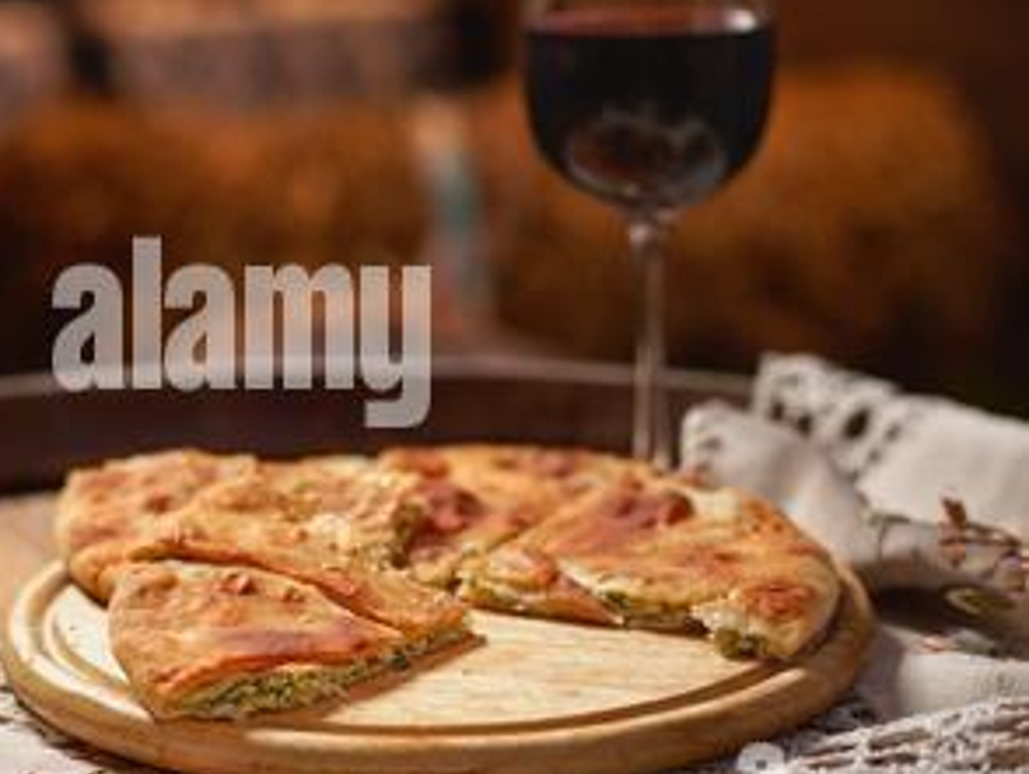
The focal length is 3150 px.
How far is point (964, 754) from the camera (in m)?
0.98
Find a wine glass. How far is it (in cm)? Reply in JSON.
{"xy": [649, 68], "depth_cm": 121.5}
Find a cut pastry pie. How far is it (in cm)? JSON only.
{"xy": [414, 565], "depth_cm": 110.9}
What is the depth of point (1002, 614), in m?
1.11
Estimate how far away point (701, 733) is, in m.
0.99
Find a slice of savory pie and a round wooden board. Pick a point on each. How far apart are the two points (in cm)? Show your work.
Slice of savory pie: at (666, 565), depth: about 107.5 cm
Round wooden board: at (446, 709), depth: about 99.8 cm
Gap across the image: about 9.0 cm
Depth gap = 107.5 - 99.8 = 7.7 cm
Total distance = sqrt(gap across the image^2 + depth gap^2) = sqrt(9.0^2 + 7.7^2) = 11.8 cm
